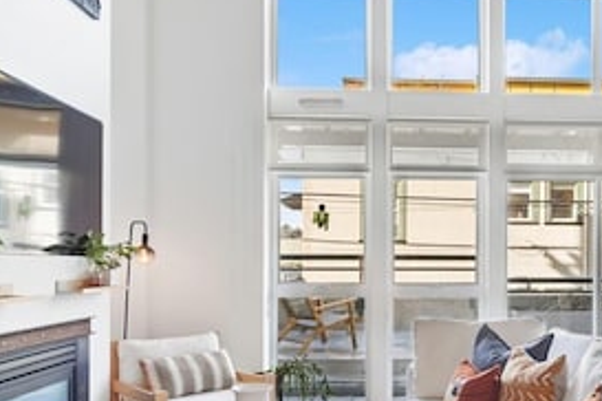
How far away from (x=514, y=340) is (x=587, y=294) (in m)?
2.26

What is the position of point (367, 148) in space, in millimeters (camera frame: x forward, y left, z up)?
(5439, -567, 413)

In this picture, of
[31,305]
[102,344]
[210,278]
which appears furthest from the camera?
[210,278]

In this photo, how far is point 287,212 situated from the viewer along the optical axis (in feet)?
18.1

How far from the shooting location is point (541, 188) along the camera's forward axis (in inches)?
211

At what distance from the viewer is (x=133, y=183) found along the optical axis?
17.3 feet

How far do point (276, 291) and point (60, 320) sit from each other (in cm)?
215

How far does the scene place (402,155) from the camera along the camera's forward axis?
214 inches

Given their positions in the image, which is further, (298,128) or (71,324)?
(298,128)

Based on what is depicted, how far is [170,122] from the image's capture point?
17.7 ft

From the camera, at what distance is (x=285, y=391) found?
3.25 metres

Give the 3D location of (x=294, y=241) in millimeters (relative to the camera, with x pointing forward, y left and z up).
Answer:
(5510, 24, -347)

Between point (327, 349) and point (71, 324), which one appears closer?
point (71, 324)

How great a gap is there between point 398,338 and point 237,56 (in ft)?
8.42

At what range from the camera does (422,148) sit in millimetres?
5439

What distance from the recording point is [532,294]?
5.33 meters

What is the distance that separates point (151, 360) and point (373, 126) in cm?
250

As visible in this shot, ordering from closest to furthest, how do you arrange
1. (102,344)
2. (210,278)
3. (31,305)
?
(31,305) → (102,344) → (210,278)

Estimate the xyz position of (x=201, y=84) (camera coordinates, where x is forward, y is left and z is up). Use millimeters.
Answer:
(5384, 710, 865)

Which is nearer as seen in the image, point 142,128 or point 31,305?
point 31,305

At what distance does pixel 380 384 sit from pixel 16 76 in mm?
3351

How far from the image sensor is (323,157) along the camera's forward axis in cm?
551

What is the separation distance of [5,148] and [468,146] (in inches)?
136
